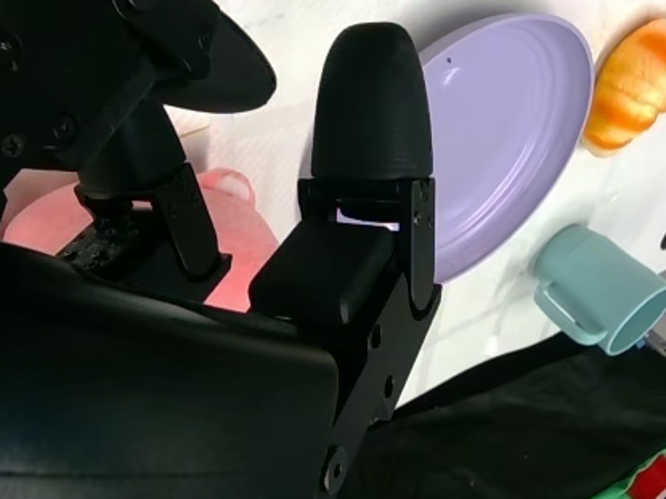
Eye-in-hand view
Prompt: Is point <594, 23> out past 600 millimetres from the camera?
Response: No

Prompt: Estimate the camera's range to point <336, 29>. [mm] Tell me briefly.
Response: Looking through the camera, point <336, 29> is about 305 millimetres away.

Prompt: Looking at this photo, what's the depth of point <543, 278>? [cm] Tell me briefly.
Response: Point <543, 278> appears at a camera distance of 54.7 centimetres.

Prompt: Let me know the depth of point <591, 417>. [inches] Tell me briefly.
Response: The depth of point <591, 417> is 40.2 inches.

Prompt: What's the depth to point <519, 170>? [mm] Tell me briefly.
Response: Point <519, 170> is at a depth of 432 millimetres.

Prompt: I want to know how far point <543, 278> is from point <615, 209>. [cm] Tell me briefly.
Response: From point <543, 278> to point <615, 209> it is 10.7 centimetres.

